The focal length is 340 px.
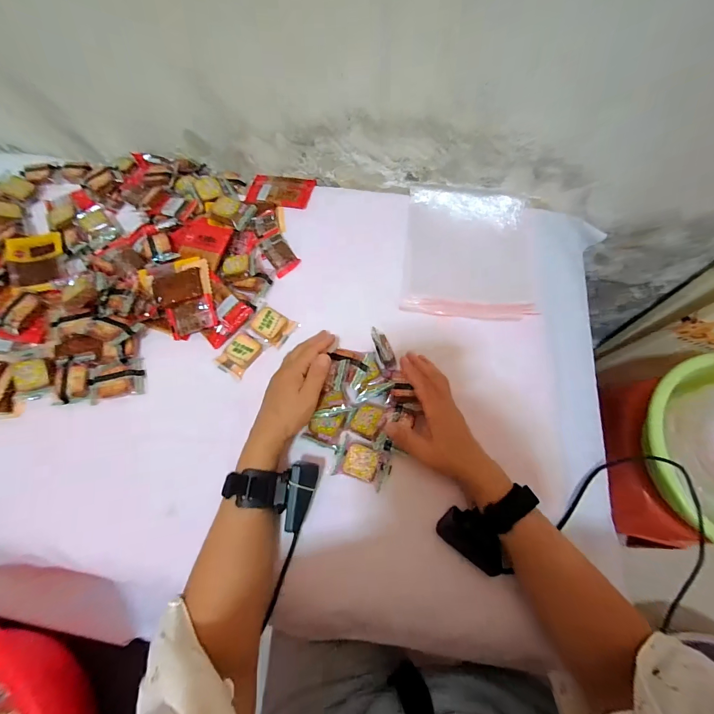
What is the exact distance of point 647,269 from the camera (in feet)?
2.091

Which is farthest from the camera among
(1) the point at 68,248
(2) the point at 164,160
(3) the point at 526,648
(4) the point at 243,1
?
(2) the point at 164,160

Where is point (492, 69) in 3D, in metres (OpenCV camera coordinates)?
(0.176, -0.373, 0.439)

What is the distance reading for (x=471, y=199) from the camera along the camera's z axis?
0.536m

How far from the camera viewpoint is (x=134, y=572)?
41.3cm

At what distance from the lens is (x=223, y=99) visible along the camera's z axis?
0.510 metres

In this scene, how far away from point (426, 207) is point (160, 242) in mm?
410

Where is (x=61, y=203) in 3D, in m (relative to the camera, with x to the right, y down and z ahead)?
(-0.489, -0.254, 0.561)

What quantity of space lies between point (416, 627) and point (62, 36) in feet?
2.908

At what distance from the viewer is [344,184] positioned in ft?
1.925

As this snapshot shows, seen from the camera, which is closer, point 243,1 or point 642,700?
point 642,700

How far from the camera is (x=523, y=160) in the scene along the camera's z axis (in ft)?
1.645

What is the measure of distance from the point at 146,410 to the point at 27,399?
0.148 m

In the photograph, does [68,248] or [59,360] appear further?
[68,248]

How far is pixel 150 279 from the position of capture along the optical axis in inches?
19.10

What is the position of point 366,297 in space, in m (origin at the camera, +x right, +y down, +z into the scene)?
(0.015, -0.094, 0.535)

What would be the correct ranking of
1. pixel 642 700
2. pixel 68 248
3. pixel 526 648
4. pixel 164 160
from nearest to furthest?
pixel 642 700
pixel 526 648
pixel 68 248
pixel 164 160

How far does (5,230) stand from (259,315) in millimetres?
438

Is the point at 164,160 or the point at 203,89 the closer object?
the point at 203,89

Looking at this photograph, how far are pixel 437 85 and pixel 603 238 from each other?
0.377 m

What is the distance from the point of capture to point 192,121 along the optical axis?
1.791 feet

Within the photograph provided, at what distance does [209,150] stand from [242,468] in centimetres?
53.5

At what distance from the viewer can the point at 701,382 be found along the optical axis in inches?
20.74
